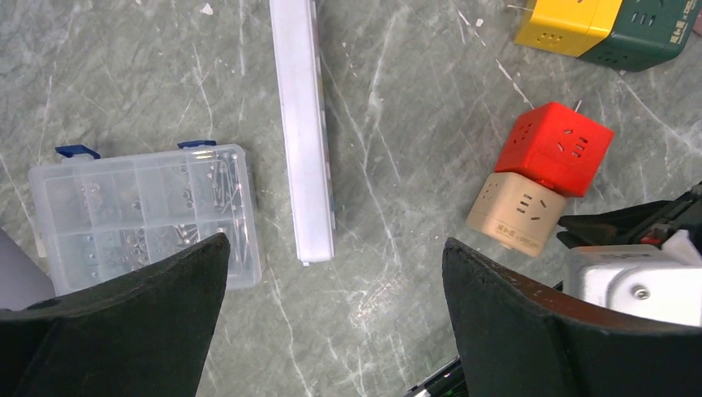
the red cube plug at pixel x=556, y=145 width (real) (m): 0.074
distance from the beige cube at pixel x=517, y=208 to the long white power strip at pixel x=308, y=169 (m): 0.176
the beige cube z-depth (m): 0.297
